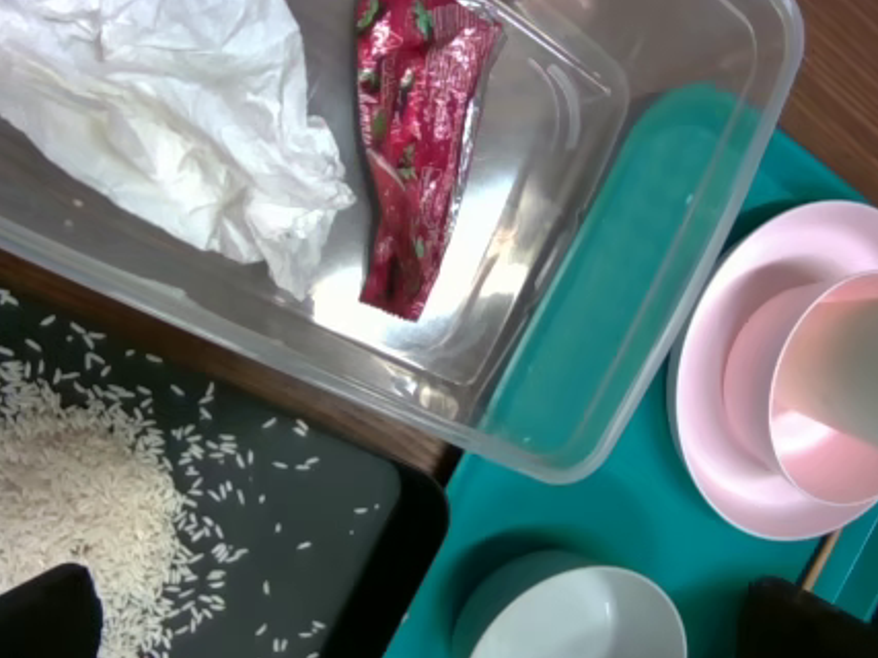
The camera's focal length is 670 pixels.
Q1. The red wrapper: how do the jaws need to move on all three axes to get there? Use a full sentence.
A1. The hand-frame displacement from the fingertips to the red wrapper is 0.1 centimeters to the right, 7.1 centimeters up and 21.3 centimeters forward.

Q2. What two moves in the plane perpendicular to the gripper's axis would put the TCP in line with the white tissue? Use a full sentence.
A2. The lateral and vertical move bringing the gripper in line with the white tissue is 9.7 centimeters to the left and 5.9 centimeters up.

Q3. How far does the TCP still need to travel forward to reach the level of the white tissue? Use a full sentence.
A3. Depth-wise, along the approach, the white tissue lies in front of the fingers by 18.2 centimeters.

